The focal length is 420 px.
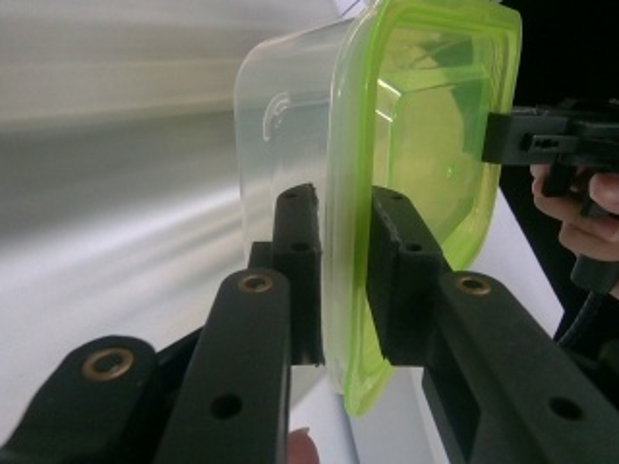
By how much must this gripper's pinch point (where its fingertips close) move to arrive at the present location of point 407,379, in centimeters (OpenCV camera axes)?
(3.5, 6.7, 8.4)

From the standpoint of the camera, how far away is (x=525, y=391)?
0.054m

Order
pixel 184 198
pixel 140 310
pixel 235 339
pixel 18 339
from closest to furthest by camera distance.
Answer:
pixel 235 339, pixel 18 339, pixel 140 310, pixel 184 198

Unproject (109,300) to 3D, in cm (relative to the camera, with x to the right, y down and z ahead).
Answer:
(-8.1, 2.8, 16.9)

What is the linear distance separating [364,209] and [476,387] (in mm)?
50

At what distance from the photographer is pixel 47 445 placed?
1.84 inches

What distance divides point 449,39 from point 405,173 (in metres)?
0.060

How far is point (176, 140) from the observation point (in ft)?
0.713

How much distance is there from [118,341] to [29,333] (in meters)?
0.110

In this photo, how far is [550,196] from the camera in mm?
246

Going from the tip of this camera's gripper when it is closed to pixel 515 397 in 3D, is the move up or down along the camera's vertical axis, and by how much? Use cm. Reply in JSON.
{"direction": "down", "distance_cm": 1.9}

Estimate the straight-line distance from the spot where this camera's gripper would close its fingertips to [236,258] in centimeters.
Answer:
11.8

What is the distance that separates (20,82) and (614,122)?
0.877ft

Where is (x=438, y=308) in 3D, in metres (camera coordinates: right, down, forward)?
(0.024, 0.014, 0.079)

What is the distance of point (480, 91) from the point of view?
195mm

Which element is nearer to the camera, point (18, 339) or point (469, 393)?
point (469, 393)

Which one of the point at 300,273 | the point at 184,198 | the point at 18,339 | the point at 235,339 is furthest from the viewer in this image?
the point at 184,198

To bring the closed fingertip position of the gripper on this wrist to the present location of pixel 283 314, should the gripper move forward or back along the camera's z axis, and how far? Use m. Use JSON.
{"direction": "back", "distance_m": 0.042}

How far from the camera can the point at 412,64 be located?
0.587 ft

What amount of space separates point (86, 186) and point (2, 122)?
0.122 ft

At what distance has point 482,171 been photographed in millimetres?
209

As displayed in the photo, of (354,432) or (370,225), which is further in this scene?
(354,432)

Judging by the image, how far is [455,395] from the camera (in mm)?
74

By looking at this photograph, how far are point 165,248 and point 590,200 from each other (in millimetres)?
226

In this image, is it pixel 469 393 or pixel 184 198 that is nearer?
pixel 469 393

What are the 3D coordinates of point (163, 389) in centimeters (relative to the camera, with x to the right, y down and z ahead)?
(-2.2, 2.4, 6.4)

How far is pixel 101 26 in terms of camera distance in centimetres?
19.3
